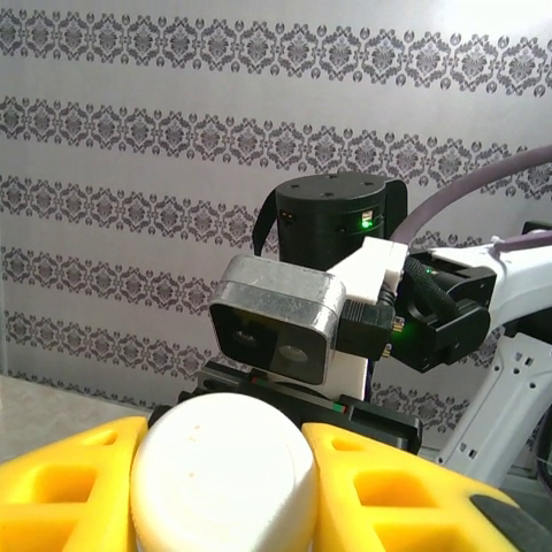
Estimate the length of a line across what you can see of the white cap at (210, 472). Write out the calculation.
Physical size ~ 2.9 cm
Opposite edges: (131, 472), (315, 472)
Size in the image = 315 - 131 = 184 px
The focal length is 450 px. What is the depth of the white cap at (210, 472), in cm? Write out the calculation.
Distance = focal length * physical size / size in the image = 450 * 2.9 / 184 = 7.1 cm
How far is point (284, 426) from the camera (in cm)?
8.0
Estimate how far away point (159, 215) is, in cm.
76.8
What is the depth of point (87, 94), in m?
0.735
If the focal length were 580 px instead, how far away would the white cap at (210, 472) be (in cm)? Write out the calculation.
Distance = focal length * physical size / size in the image = 580 * 2.9 / 184 = 9.1 cm
